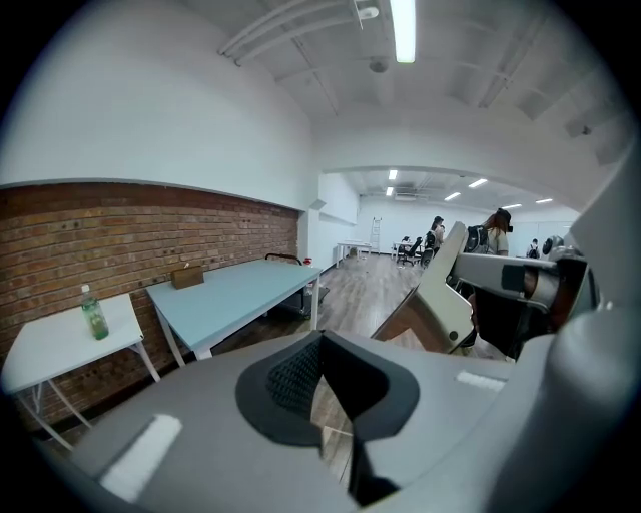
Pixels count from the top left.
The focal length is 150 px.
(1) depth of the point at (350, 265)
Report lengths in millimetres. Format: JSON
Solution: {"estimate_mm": 4730}
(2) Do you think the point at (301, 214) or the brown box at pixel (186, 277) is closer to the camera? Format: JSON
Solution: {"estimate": "brown box at pixel (186, 277)"}
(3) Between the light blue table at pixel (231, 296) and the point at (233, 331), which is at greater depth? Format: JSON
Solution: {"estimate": "light blue table at pixel (231, 296)"}
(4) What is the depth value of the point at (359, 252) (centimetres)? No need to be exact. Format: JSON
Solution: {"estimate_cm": 607}
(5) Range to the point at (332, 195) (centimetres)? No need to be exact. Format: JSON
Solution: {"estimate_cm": 328}
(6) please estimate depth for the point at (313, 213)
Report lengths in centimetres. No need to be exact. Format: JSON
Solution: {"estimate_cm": 248}
